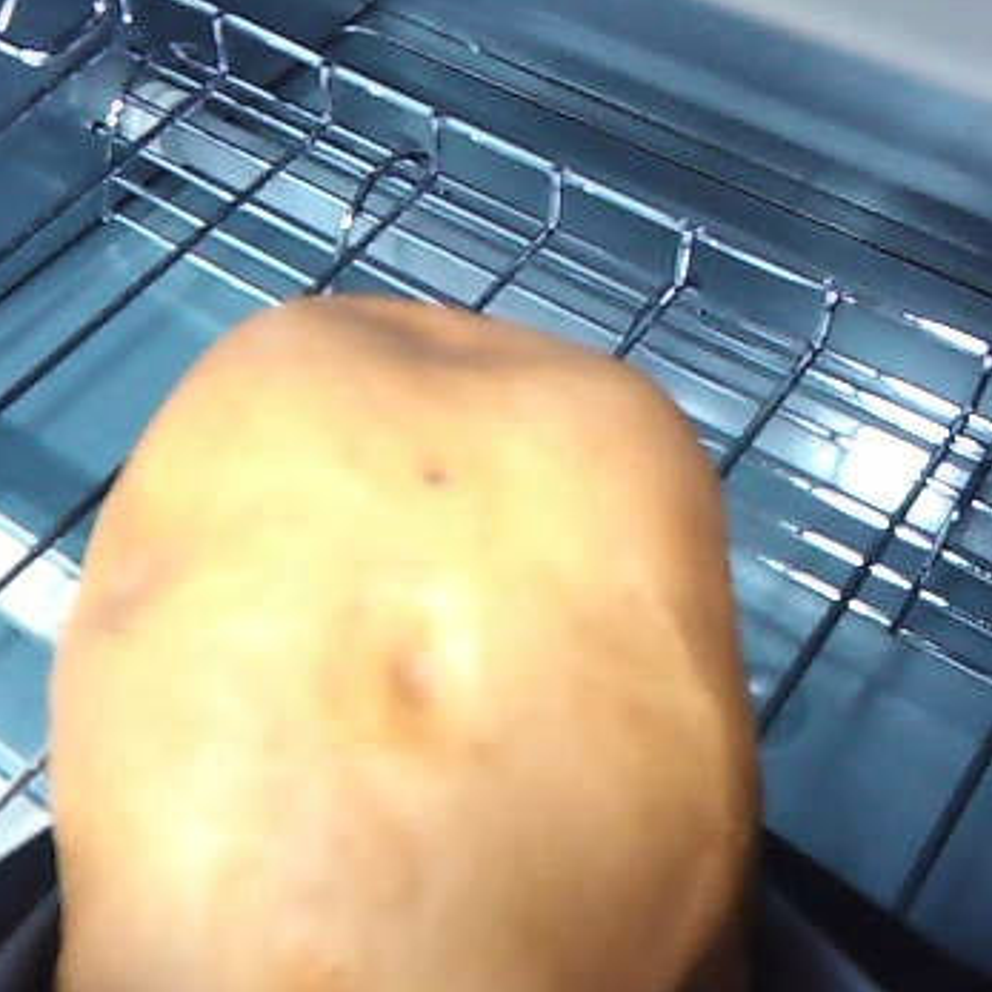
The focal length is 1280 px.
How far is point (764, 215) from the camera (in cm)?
30.8
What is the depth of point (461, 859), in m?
0.081
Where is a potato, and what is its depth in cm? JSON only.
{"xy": [404, 747], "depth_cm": 8.3}
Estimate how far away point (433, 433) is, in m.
0.092
